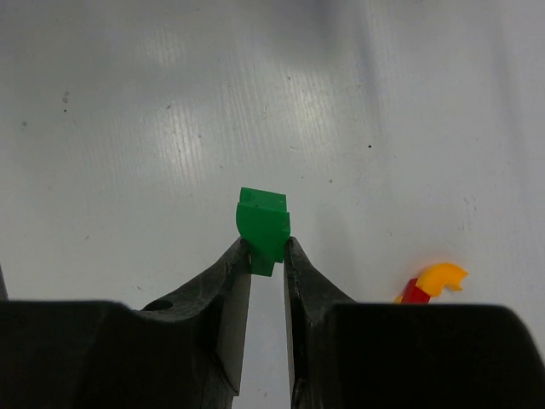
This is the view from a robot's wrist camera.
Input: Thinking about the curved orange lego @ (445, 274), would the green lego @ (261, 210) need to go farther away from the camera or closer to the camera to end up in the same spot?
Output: farther
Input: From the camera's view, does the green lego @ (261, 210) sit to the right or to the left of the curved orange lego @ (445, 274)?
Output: left
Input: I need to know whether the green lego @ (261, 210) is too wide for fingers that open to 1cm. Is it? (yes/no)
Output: yes
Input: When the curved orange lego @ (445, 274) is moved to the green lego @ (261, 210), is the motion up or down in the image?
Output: up
